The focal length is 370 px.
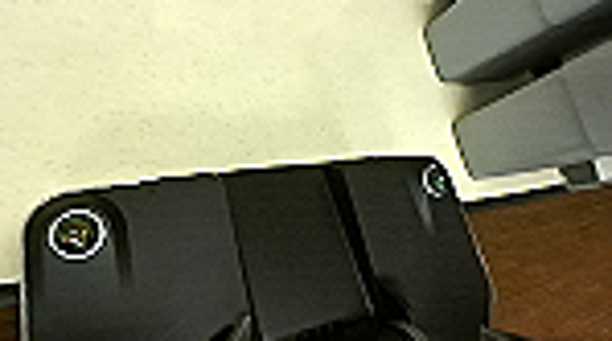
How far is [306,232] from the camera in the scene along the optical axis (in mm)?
564

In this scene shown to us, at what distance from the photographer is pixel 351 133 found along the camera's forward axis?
0.97 metres

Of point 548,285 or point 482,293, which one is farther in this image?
point 548,285

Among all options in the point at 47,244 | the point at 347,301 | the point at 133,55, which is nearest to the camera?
the point at 47,244

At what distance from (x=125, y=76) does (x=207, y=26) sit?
22.7 cm

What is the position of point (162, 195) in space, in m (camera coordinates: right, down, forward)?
(-0.182, 0.031, 0.470)

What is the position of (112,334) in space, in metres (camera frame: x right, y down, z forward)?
(-0.212, 0.181, 0.405)

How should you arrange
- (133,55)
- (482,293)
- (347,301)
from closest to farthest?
(347,301) → (482,293) → (133,55)

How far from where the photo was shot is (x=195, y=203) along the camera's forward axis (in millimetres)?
482

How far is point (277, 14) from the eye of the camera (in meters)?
0.97

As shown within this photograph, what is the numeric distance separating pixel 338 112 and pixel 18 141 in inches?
26.94

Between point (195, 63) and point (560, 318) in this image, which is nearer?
point (195, 63)

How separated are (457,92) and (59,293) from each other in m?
1.07

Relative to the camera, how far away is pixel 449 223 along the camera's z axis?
64.6cm

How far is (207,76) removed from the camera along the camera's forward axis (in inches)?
33.99

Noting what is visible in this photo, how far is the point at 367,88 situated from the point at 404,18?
27.8cm

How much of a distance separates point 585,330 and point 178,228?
1.26 m

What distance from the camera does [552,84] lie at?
0.88 meters

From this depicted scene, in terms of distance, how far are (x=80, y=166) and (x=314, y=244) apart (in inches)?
19.32

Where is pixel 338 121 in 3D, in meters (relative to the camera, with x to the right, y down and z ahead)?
(0.085, -0.127, 0.963)

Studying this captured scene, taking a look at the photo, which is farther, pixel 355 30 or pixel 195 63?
pixel 355 30

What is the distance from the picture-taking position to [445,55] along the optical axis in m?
1.05

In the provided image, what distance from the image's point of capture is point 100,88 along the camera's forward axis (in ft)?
2.54
